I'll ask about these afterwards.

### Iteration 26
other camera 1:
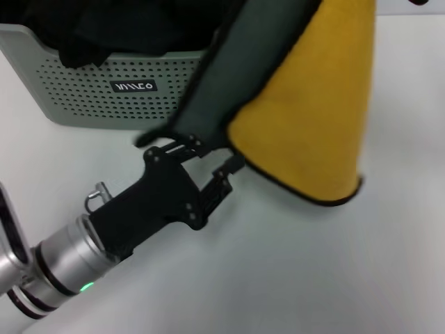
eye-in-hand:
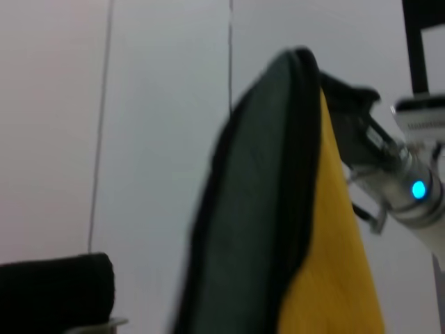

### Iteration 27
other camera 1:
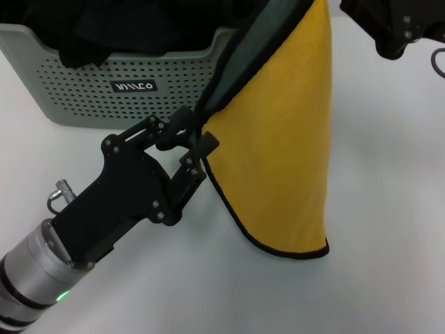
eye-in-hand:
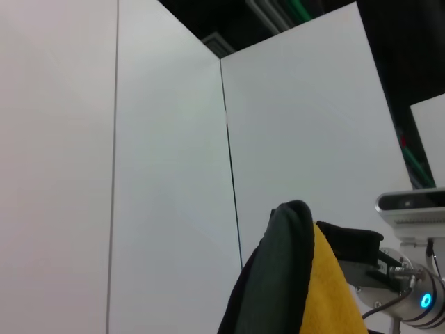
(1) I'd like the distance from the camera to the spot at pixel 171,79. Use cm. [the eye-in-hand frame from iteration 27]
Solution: Approximately 99.0 centimeters
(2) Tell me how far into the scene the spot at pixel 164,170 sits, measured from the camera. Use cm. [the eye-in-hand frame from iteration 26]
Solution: Approximately 75.4 centimeters
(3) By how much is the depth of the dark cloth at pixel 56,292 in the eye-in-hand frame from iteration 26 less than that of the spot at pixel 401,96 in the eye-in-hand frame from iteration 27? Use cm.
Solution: 460.0 centimeters
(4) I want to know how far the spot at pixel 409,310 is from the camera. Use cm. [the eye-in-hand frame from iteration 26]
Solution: Approximately 71.8 centimeters
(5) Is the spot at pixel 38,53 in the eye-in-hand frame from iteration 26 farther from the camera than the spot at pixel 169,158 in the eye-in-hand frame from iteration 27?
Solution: No
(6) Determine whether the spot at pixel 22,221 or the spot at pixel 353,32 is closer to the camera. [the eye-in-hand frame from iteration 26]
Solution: The spot at pixel 22,221
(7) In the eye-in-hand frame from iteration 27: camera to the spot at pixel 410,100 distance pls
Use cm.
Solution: Approximately 485.6 centimeters
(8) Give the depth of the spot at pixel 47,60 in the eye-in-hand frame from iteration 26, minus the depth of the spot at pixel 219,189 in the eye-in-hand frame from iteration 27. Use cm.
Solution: -41.4 centimeters
